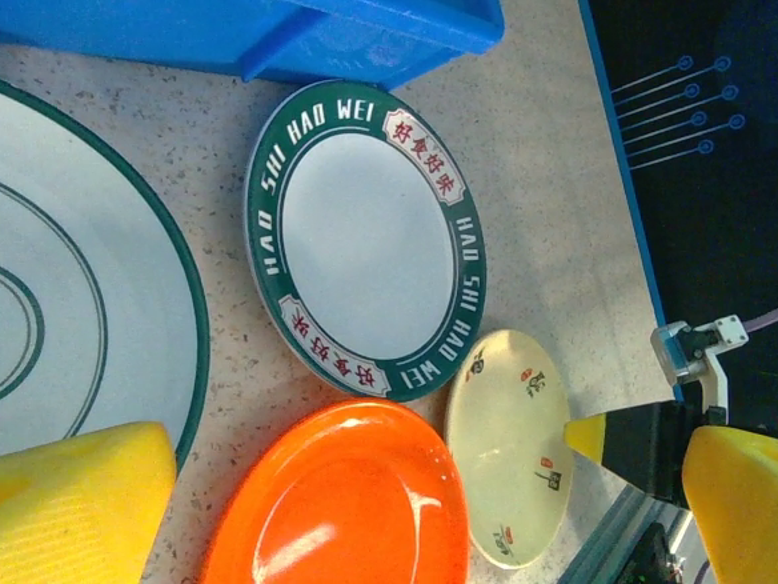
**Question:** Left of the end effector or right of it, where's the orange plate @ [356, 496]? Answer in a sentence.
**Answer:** Aligning the TCP with the orange plate @ [356, 496] requires a shift to the left.

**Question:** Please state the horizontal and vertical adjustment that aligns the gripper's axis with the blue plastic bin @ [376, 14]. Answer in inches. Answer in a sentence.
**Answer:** To center the blue plastic bin @ [376, 14] on the tool axis, the gripper moves 0.8 inches left and 2.7 inches up.

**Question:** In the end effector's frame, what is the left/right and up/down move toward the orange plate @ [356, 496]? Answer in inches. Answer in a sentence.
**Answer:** Aligning the claw with the orange plate @ [356, 496] in the gripper's own frame takes 1.4 inches left and 5.8 inches down.

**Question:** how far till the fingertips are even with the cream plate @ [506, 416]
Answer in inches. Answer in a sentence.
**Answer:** To be level with the cream plate @ [506, 416], the gripper must still advance 8.4 inches.

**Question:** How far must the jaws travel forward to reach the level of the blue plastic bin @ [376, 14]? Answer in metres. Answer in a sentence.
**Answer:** Counting only the direction the gripper points, the blue plastic bin @ [376, 14] is ahead of the jaw tips by 0.152 metres.

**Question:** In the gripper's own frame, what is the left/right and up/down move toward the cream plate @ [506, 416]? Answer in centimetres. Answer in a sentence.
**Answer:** Aligning the claw with the cream plate @ [506, 416] in the gripper frame takes 5.7 centimetres right and 19.3 centimetres down.

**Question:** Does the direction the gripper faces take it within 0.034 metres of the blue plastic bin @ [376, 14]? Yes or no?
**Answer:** No.

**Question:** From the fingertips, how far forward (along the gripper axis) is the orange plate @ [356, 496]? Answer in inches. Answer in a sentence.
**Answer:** In the pointing direction, the distance still to close between the jaws and the orange plate @ [356, 496] is 4.3 inches.

